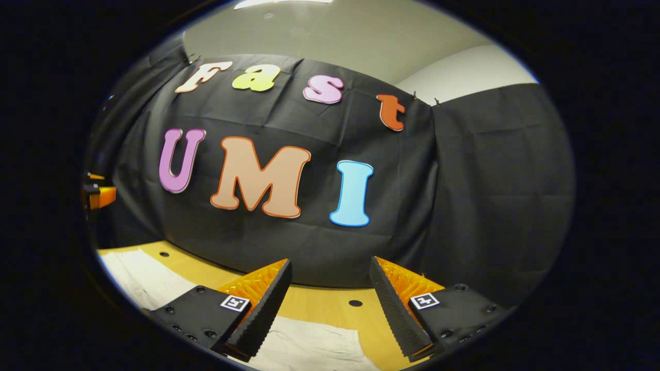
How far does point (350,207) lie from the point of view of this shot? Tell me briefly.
The range from the camera to point (350,207) is 26.3 inches.
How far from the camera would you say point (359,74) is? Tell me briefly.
From the lens, point (359,74) is about 25.5 inches away.
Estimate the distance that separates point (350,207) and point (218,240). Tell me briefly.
Measured point to point, point (350,207) and point (218,240) are 23.8 inches apart.
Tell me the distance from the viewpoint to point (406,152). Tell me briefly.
The depth of point (406,152) is 29.1 inches.
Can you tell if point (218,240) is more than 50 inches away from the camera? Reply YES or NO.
NO
